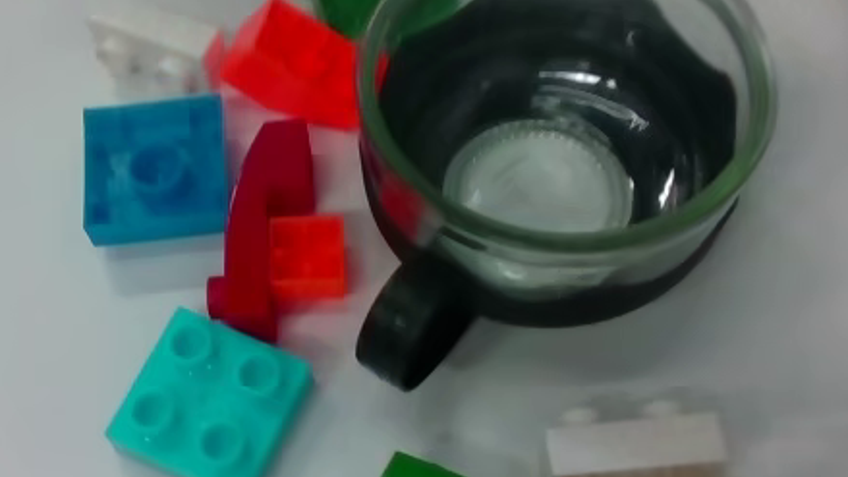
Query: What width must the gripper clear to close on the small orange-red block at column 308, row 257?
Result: 1.5 centimetres
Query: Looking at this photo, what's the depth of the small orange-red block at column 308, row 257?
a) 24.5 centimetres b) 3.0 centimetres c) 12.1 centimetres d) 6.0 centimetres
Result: a
